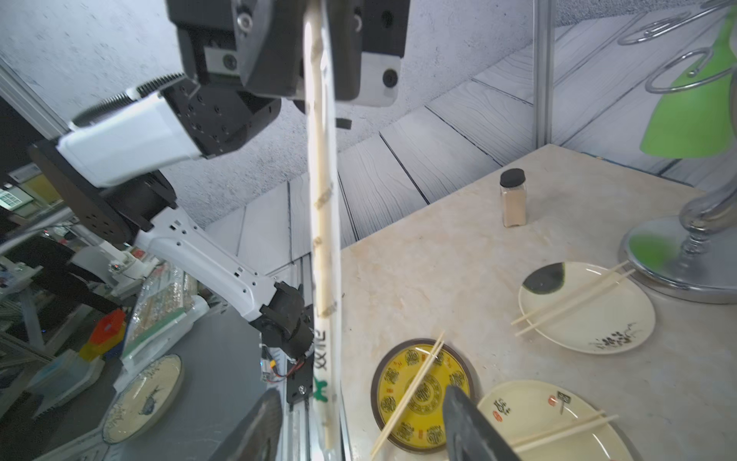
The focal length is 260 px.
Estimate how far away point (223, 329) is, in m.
0.654
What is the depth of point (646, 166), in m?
0.523
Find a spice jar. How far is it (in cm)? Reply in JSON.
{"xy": [513, 199], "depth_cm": 50.0}
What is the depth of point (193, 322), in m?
0.722
